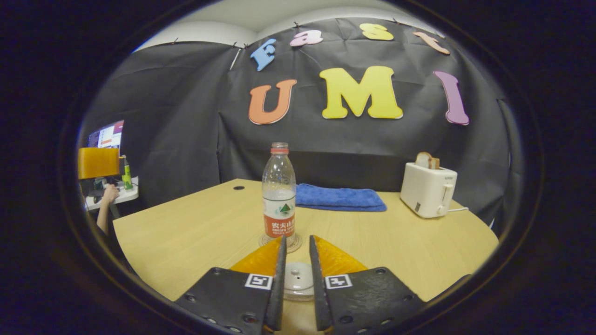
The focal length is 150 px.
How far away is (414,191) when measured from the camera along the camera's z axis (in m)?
0.381

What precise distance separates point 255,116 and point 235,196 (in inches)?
20.75

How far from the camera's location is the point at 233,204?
50.0 centimetres

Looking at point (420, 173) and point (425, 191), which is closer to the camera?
point (425, 191)

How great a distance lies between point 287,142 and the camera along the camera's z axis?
0.713 m

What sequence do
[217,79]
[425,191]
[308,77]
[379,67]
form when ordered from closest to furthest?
[425,191], [379,67], [308,77], [217,79]

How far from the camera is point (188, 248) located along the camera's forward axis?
22.1 cm

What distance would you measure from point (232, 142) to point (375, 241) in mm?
949

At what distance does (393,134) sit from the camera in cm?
49.6

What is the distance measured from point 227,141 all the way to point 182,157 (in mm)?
336

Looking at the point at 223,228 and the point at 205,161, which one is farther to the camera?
the point at 205,161

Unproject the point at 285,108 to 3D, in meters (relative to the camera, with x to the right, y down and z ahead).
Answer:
(-0.075, -0.360, 0.707)

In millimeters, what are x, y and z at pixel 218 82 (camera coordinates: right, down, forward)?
(-643, -780, 850)

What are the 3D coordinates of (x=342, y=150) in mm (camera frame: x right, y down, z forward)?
(174, -95, 600)

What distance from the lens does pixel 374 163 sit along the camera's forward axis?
21.78 inches

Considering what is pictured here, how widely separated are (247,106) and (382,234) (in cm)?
97.7

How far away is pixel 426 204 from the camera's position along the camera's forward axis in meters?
0.304

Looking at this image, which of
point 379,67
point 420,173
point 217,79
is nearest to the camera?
point 420,173

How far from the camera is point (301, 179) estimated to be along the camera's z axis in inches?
27.79

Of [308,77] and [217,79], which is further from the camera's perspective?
[217,79]

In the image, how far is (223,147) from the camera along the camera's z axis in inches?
35.75

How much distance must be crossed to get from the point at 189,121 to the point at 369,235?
1.116 metres

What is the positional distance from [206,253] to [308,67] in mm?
960
